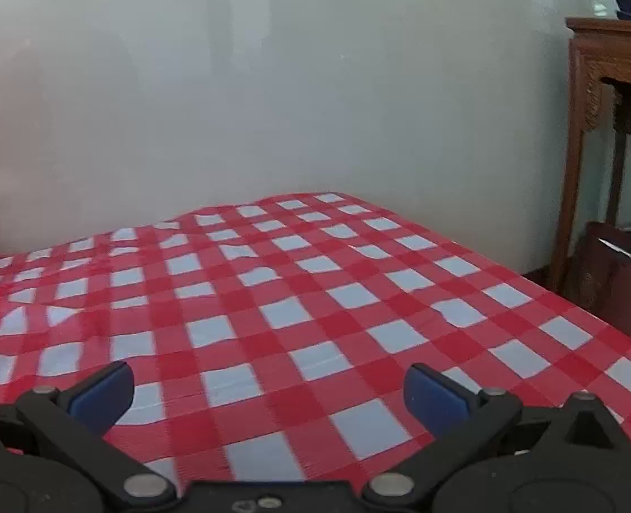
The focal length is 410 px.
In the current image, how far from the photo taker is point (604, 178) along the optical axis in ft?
2.944

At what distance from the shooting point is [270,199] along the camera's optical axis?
0.561m

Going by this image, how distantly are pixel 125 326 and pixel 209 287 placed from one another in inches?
3.14

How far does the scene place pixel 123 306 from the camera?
307 millimetres

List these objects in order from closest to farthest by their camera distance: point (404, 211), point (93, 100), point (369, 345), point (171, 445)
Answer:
point (171, 445), point (369, 345), point (93, 100), point (404, 211)

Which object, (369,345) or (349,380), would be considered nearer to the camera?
(349,380)

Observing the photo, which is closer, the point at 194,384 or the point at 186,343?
the point at 194,384

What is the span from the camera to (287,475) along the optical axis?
168 millimetres

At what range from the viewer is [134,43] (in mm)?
428

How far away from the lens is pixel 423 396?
11.7cm

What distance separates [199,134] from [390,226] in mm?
264

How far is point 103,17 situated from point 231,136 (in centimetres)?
23.2

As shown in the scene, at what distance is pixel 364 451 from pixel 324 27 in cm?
53.4

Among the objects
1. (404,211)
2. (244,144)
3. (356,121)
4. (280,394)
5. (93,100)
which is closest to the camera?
(280,394)

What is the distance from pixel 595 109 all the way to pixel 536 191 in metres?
0.244

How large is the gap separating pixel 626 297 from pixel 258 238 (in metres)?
0.639

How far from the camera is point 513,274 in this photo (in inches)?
13.12

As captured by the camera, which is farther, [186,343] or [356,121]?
[356,121]

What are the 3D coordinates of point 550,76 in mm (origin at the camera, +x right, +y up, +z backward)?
(516, 385, -740)

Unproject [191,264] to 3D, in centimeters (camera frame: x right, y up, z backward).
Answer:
(-11.5, -0.8, -37.6)

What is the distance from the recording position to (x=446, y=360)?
23.7 centimetres

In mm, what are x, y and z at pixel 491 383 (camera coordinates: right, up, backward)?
(101, -70, -214)

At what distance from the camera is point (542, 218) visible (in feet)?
2.806
